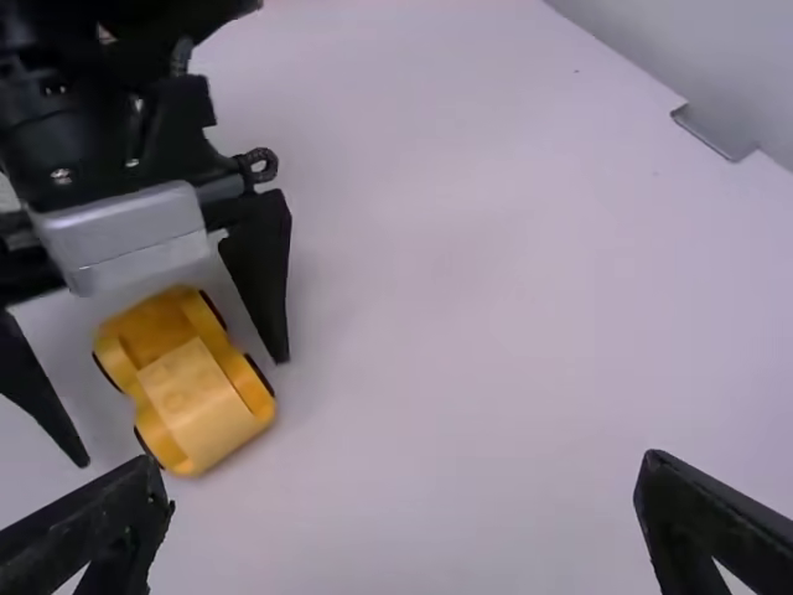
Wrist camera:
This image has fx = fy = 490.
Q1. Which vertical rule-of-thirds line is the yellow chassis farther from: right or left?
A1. right

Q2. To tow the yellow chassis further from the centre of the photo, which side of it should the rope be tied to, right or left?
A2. left

